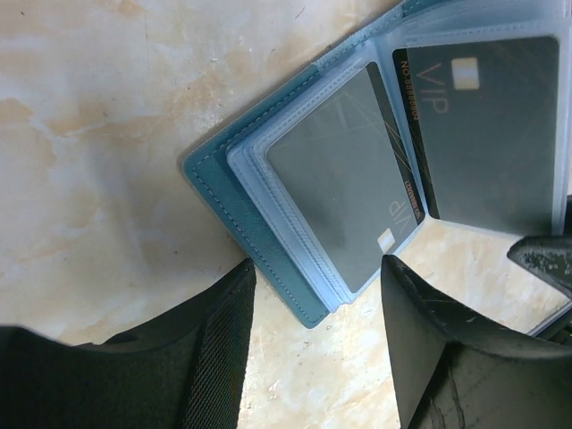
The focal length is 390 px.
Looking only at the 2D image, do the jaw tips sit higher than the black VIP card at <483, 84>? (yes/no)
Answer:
No.
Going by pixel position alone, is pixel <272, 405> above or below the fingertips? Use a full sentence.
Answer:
In the image, pixel <272, 405> is below the fingertips.
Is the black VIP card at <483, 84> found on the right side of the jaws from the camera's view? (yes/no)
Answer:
Yes
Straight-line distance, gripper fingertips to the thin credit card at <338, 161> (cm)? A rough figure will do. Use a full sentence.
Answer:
The gap between the jaw tips and the thin credit card at <338, 161> is about 4 centimeters.
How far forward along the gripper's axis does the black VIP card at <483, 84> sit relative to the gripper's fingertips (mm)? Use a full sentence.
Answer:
The black VIP card at <483, 84> lies ahead of the gripper tips, along the gripper axis, by 39 millimeters.
